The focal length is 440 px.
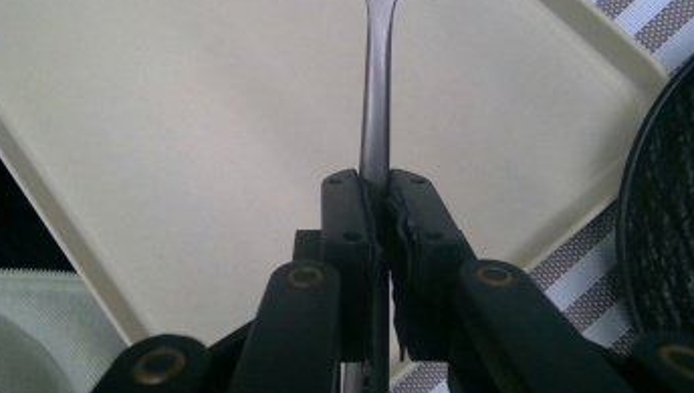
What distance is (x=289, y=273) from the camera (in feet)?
0.237

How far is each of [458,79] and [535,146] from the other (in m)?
0.047

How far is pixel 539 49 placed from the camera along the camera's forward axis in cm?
20.4

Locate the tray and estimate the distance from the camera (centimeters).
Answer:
(158, 89), 23.6 centimeters

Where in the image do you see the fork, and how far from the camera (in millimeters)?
(372, 89), 95 millimeters

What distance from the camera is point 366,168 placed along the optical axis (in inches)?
3.89

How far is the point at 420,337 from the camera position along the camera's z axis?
8.0 cm

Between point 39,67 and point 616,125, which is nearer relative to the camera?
point 616,125

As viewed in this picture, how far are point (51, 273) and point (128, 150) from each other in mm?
105

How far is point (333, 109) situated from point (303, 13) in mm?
55

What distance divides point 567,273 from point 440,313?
0.480 feet

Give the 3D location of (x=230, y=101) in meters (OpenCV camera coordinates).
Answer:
(-0.062, -0.050, 0.229)

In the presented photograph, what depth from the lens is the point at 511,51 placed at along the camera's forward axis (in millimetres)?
206

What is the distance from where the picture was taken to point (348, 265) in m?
0.076

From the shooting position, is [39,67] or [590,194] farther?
[39,67]

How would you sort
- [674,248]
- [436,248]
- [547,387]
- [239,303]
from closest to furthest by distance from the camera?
[547,387] < [436,248] < [674,248] < [239,303]

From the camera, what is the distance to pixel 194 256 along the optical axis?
8.97 inches

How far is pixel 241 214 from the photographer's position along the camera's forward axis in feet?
0.739

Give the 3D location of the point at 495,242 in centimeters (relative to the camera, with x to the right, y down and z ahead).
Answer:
(6.8, 2.1, 20.4)
